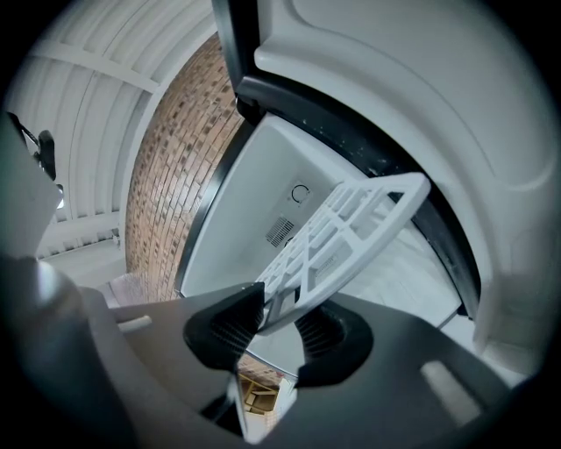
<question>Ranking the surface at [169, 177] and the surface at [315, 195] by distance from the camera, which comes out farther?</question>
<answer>surface at [169, 177]</answer>
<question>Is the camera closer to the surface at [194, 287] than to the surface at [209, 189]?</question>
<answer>no</answer>
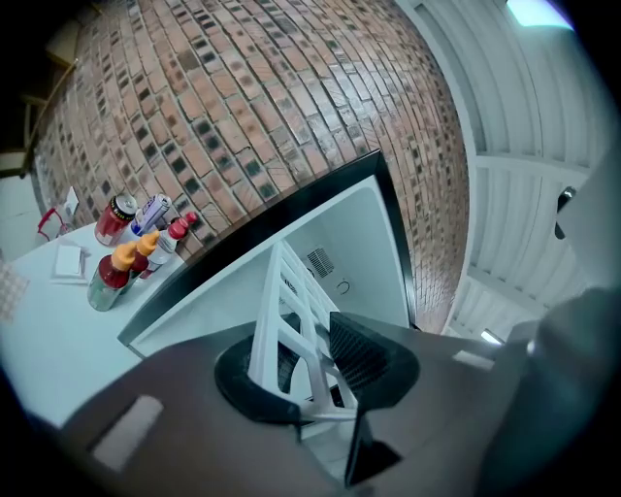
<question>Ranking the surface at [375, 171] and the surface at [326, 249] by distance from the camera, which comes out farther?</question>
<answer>surface at [326, 249]</answer>
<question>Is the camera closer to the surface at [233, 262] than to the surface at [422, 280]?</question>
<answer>yes</answer>
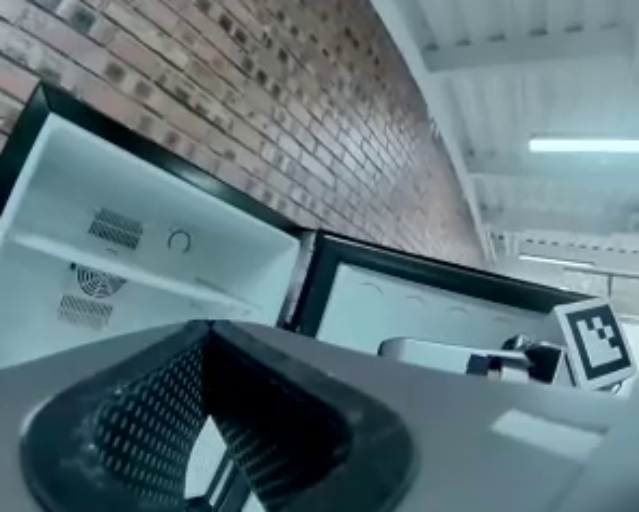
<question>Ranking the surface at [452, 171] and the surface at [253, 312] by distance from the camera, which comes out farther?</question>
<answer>surface at [452, 171]</answer>
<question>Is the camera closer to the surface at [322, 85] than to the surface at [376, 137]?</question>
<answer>yes</answer>
